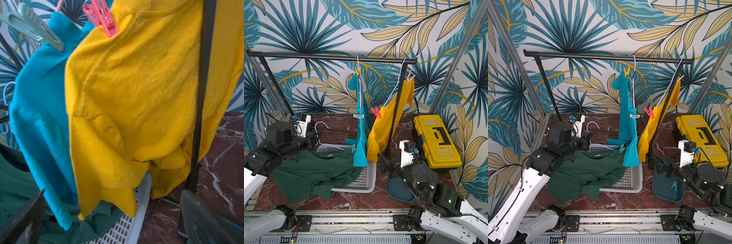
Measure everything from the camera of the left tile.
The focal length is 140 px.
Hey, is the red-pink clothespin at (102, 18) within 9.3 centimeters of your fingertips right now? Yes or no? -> No.
